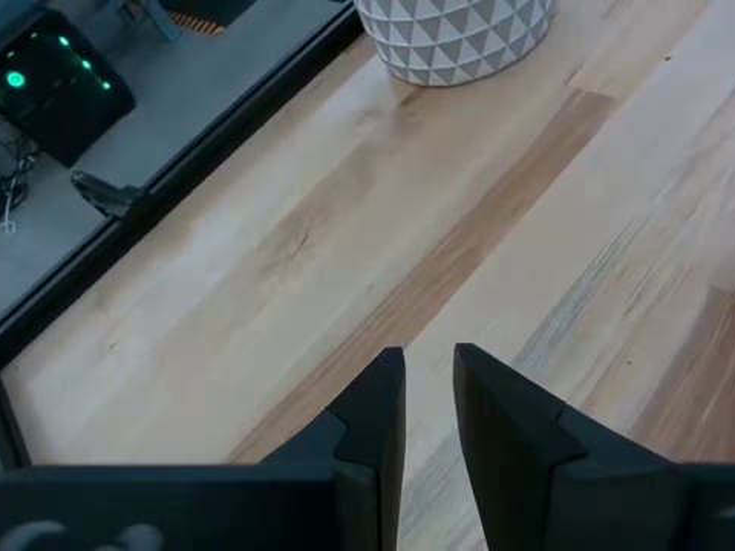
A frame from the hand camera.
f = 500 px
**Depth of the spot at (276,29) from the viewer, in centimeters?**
253.1 centimeters

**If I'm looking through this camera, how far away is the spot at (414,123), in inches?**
13.0 inches

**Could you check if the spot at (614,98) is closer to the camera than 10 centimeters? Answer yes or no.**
No

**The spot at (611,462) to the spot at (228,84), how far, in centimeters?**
261.7 centimeters

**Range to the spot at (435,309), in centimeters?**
24.9 centimeters

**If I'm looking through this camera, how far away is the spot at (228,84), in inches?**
94.5 inches

